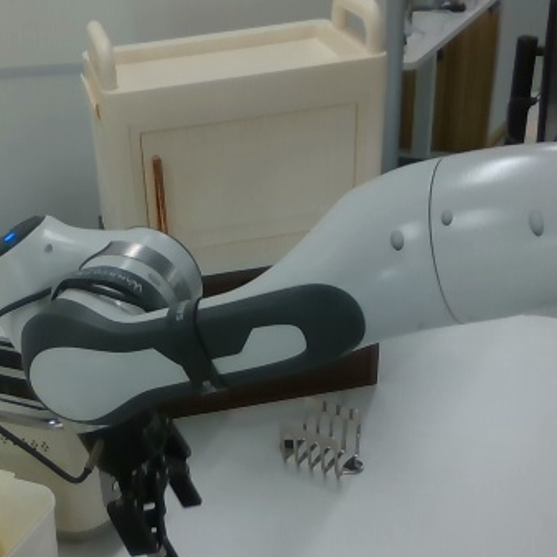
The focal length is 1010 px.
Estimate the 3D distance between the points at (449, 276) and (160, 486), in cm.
38.4
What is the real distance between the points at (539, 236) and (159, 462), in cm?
44.6
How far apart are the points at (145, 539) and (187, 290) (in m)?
0.239
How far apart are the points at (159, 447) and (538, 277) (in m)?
0.393
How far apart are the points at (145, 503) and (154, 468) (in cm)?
3.3
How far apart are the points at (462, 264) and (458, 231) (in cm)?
2.0
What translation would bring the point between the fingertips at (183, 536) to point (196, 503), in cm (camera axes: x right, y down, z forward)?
1.4, -2.9, 3.0
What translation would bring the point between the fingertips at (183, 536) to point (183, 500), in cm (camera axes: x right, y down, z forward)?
0.1, -3.2, 3.2
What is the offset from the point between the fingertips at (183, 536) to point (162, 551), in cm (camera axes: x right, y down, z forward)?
-2.2, 0.5, -6.1
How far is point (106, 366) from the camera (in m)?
0.697
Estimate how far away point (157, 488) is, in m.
0.915
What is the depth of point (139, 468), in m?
0.905
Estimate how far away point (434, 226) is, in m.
0.612
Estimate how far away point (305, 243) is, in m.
0.658
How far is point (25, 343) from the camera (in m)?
0.728
